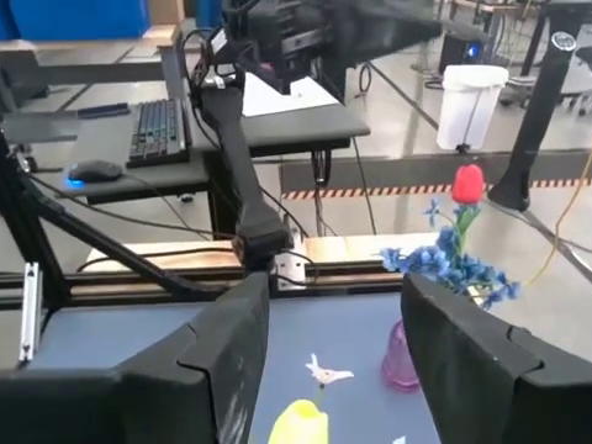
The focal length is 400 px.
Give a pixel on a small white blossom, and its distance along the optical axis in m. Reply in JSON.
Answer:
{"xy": [324, 374], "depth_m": 0.613}

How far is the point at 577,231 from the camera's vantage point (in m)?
2.360

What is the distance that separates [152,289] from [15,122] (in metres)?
2.513

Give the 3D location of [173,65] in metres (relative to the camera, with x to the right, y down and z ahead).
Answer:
(-0.673, -0.856, 2.191)

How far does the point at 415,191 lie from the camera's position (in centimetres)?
269.2

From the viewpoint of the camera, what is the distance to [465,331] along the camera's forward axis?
0.233 ft

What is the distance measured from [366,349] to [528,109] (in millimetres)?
2416

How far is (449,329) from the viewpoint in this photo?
0.076m

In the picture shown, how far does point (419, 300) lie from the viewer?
0.296 feet

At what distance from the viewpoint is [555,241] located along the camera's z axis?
228.8 centimetres

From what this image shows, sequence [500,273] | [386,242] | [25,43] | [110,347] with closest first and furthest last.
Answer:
[500,273] → [110,347] → [386,242] → [25,43]

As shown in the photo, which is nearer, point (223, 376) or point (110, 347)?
point (223, 376)

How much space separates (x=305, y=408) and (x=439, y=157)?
125.39 inches

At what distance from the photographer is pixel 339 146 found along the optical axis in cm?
106.2

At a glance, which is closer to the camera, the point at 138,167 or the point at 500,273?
the point at 500,273

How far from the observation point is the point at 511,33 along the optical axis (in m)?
3.964

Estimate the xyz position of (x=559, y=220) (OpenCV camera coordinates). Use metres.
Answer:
(1.643, -0.011, 2.453)

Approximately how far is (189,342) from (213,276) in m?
0.712
